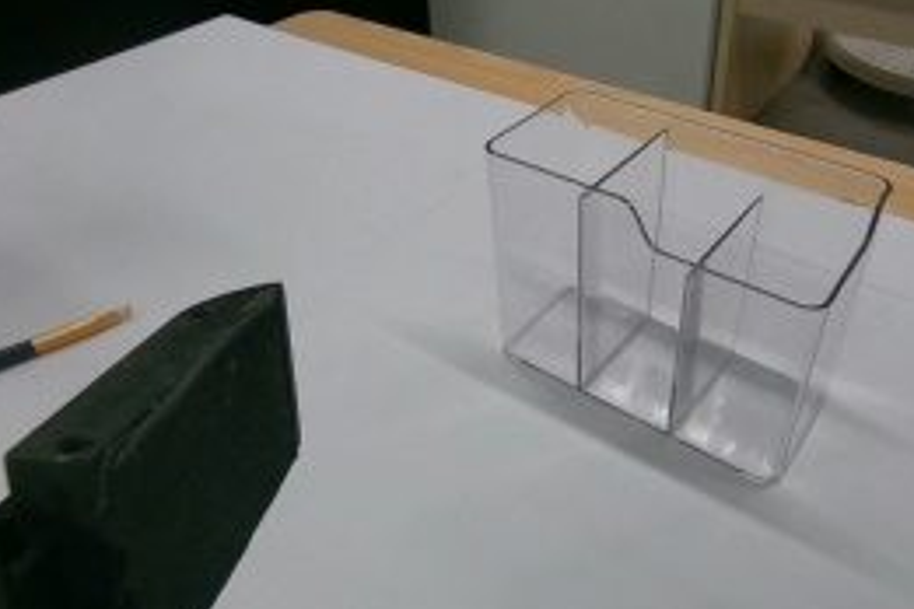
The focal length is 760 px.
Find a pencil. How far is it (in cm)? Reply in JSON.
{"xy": [82, 330], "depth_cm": 33.8}
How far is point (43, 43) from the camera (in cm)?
127.6
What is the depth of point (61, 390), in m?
0.32
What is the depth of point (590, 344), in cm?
28.9
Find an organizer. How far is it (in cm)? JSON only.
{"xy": [684, 236], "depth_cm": 30.6}
